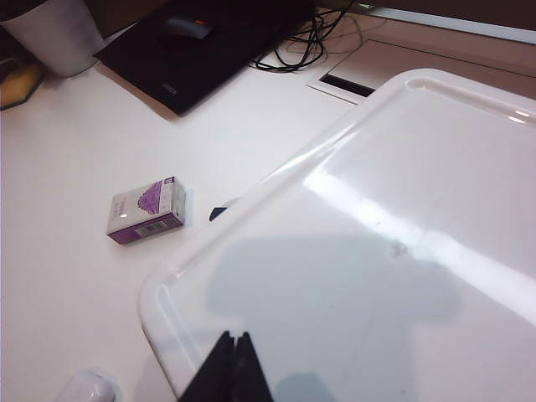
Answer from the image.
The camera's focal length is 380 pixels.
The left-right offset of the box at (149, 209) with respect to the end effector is 121 mm to the left.
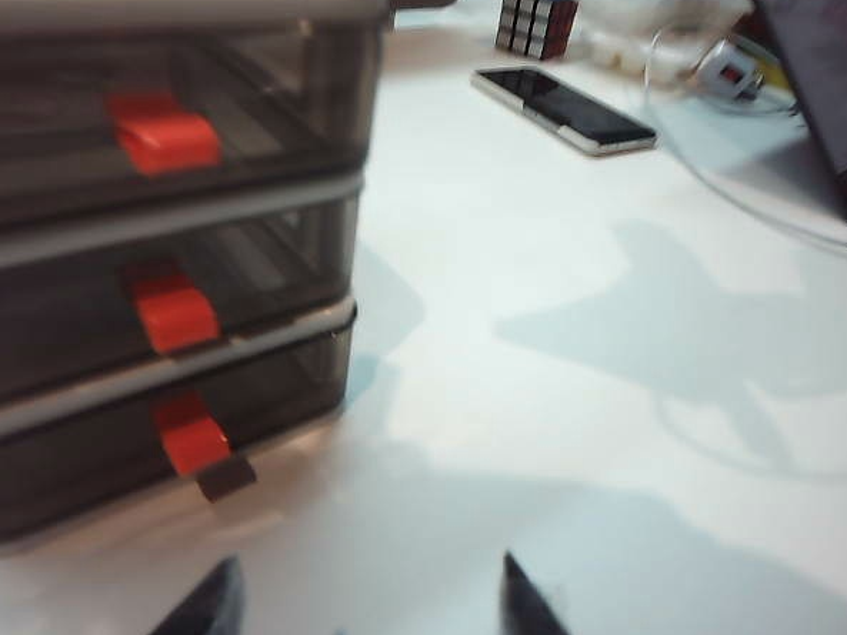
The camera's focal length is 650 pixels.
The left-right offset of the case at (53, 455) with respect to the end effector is 97 mm to the left.
